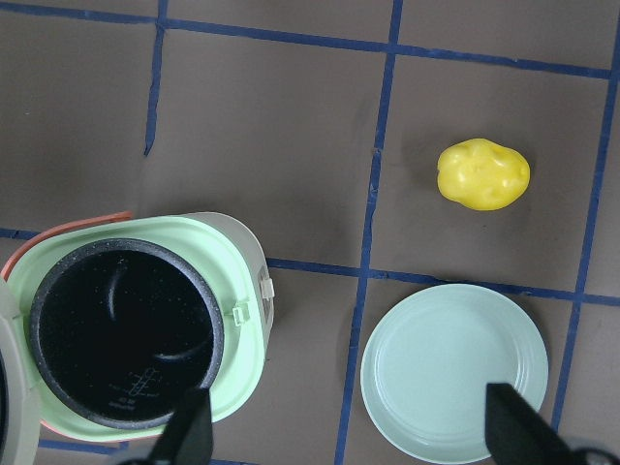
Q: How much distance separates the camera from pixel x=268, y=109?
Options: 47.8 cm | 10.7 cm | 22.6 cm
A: 47.8 cm
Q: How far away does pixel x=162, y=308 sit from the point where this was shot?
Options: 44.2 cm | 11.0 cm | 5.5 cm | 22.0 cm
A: 44.2 cm
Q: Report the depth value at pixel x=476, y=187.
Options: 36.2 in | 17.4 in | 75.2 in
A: 17.4 in
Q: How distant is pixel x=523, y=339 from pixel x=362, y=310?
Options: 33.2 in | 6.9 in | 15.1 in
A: 6.9 in
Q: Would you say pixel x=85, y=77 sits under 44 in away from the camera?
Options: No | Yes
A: Yes
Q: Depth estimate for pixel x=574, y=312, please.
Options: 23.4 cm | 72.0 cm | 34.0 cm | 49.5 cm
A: 49.5 cm
